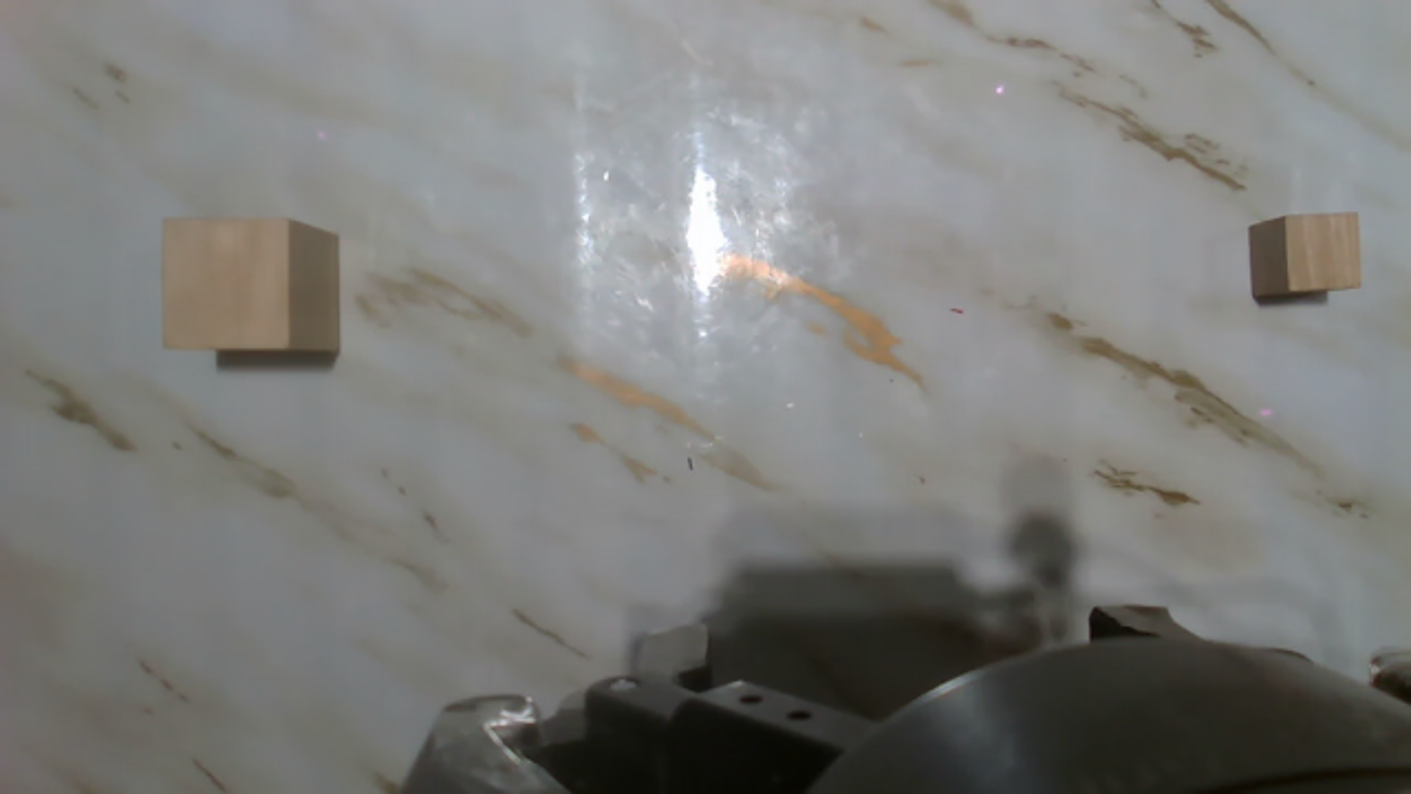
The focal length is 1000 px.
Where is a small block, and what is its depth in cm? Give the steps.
Pixel: (248, 265)
Opposite edges: (251, 219), (251, 349)
Size in pixels = 349 - 219 = 130 px
Real size ~ 4.9 cm
Distance = focal length * real size / size in pixels = 1000 * 4.9 / 130 = 37.7 cm
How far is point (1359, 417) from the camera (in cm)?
42.7
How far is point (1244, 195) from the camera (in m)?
0.426
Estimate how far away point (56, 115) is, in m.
0.426
